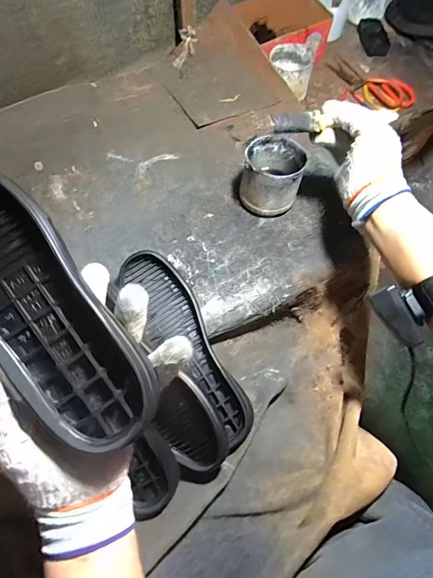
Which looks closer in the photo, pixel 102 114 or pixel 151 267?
pixel 151 267

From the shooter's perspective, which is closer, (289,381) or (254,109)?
(289,381)

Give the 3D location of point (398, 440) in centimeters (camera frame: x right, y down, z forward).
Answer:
(51.5, 42.9, 101.0)

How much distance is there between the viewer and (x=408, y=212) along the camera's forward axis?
396 millimetres

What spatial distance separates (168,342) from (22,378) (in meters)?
0.103

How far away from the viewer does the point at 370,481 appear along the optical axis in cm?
40.4

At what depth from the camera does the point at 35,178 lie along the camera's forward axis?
0.606 m

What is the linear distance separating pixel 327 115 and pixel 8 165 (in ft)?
1.682

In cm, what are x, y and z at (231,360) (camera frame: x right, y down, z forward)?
(2.3, 10.6, 53.2)

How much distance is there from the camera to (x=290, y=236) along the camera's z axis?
56.4 centimetres

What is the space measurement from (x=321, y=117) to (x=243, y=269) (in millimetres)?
225

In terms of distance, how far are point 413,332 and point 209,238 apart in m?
0.310

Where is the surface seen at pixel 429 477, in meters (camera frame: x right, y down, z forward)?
(0.572, 0.505, 0.958)

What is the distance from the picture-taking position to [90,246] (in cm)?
54.7

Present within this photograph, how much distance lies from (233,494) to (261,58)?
0.750m

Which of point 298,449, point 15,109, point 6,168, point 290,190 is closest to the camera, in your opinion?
point 298,449

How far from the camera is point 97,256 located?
1.771 ft

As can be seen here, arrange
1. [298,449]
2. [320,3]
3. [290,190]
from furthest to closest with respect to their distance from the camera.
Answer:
[320,3] → [290,190] → [298,449]

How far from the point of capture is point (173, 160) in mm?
626

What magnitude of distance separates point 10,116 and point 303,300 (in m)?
0.624

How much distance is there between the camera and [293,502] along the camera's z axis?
42.2 cm

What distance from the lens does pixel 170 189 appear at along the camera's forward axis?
60.0 cm
